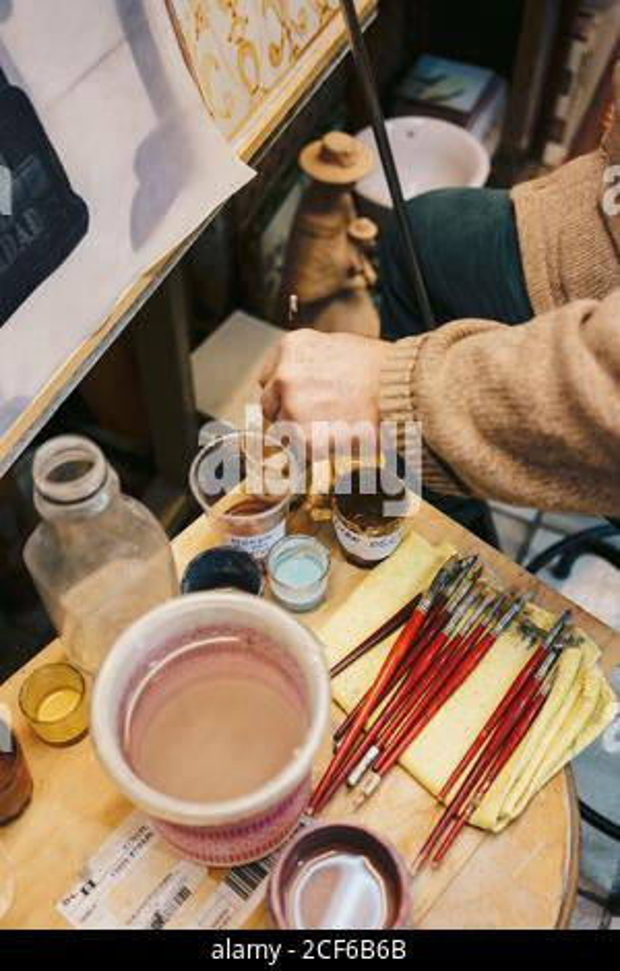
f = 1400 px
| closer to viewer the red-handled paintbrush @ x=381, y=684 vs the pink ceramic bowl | The pink ceramic bowl |
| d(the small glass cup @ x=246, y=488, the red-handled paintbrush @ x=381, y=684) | 18.6 cm |
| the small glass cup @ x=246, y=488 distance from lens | 99.3 cm |
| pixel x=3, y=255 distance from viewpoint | 93.0 cm |
